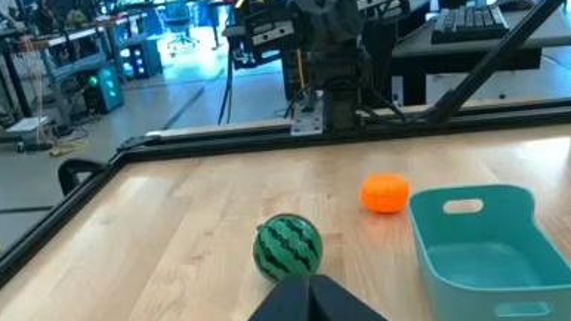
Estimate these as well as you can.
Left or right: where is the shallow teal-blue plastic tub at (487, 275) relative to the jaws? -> right
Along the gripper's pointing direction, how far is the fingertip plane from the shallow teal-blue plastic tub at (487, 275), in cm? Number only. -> 26.0
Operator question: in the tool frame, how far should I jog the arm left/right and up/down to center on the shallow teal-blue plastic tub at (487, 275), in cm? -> right by 17.3 / down by 12.7
